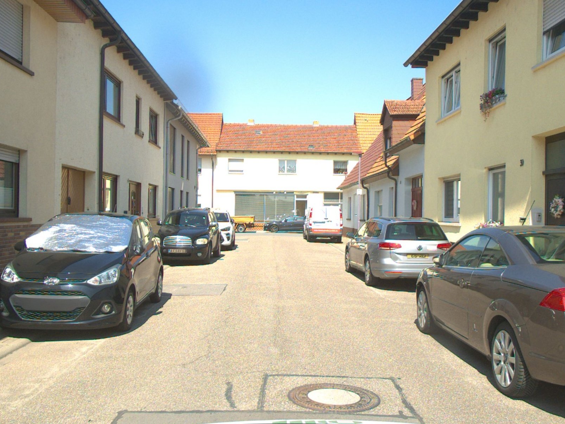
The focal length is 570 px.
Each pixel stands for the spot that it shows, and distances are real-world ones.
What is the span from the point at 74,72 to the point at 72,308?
8.58 metres

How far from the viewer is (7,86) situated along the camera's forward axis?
34.0 ft

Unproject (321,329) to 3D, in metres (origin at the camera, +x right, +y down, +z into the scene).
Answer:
(0.53, 1.50, 7.68)

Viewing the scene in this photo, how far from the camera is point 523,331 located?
480 centimetres

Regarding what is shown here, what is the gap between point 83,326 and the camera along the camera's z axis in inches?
276

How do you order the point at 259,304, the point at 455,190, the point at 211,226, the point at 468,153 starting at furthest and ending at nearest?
1. the point at 211,226
2. the point at 455,190
3. the point at 468,153
4. the point at 259,304

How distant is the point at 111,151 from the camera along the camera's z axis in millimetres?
16974

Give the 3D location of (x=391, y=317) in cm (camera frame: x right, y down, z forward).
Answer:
(167, 153, 874)

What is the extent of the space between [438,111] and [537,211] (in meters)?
6.73

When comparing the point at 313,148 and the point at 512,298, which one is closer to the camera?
the point at 512,298

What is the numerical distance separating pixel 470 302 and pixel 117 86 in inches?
592

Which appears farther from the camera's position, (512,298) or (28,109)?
(28,109)

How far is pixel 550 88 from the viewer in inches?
401

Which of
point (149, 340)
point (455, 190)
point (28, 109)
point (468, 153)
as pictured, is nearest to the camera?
point (149, 340)

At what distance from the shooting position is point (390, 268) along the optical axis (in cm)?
1170

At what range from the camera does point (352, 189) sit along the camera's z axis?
34744 mm

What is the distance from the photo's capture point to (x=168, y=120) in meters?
26.3

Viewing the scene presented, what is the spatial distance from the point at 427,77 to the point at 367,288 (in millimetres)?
8905

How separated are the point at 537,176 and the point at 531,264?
653 centimetres

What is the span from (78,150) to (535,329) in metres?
12.1

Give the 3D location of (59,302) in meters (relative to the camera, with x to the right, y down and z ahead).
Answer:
(-2.70, 1.04, 6.93)

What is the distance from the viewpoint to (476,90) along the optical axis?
1379 centimetres

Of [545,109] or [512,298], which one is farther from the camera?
[545,109]
